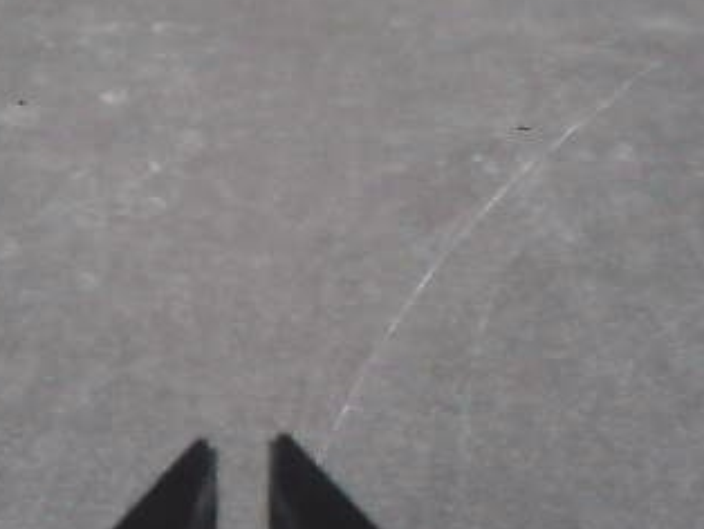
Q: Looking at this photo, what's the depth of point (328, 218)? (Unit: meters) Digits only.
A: 0.386
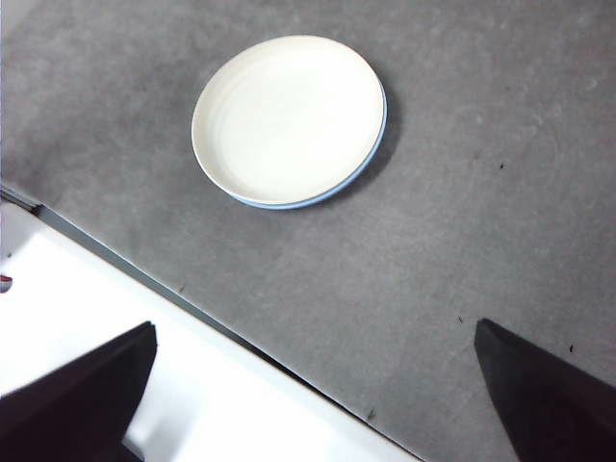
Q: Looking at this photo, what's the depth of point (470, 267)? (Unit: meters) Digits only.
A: 0.372
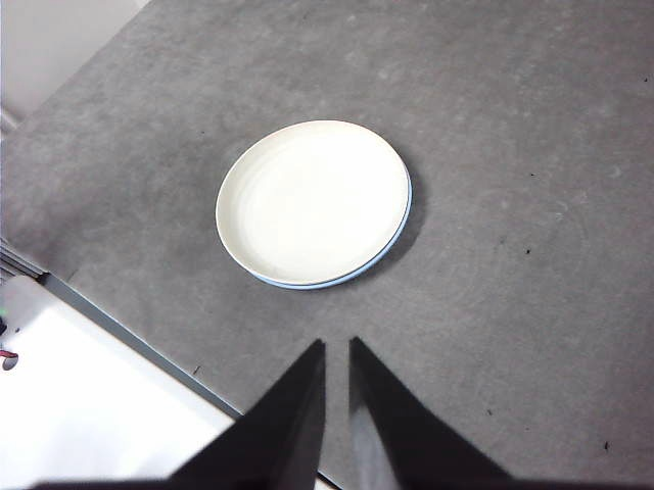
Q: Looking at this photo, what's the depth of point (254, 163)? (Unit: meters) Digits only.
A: 0.541
